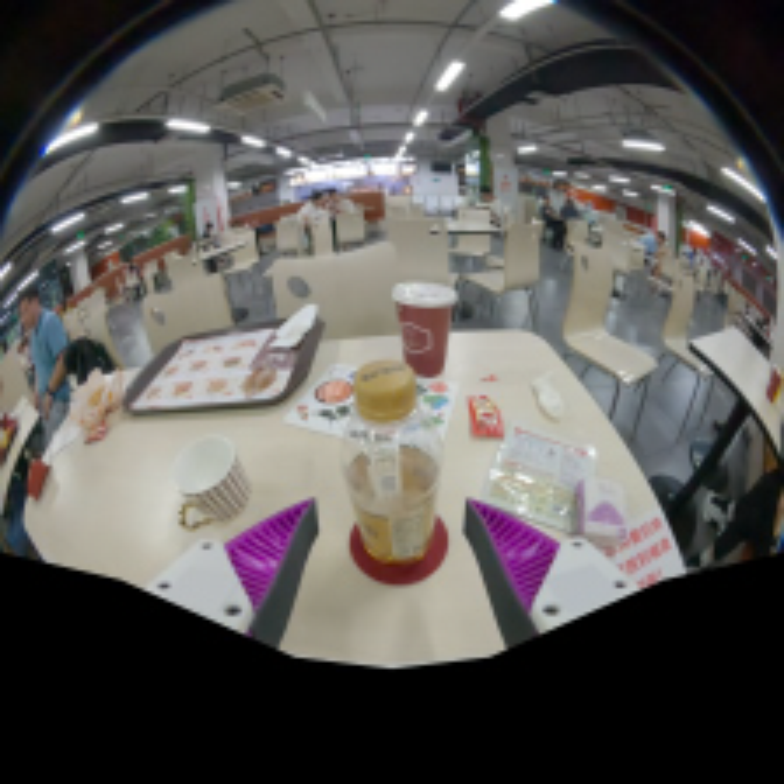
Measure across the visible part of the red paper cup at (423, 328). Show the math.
Actual size ≈ 6.7 cm
Edges: (399, 325), (447, 332)
Size in pixels = √((447 − 399)² + (332 − 325)²) = 49 px
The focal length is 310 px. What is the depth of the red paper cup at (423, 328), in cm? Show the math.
Depth = focal length × actual size / size in pixels = 310 × 6.7 / 49 = 42.4 cm
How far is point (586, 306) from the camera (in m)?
1.086
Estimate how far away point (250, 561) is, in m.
0.086
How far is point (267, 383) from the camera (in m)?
0.461
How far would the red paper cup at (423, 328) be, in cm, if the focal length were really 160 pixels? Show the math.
Depth = focal length × actual size / size in pixels = 160 × 6.7 / 49 = 21.9 cm
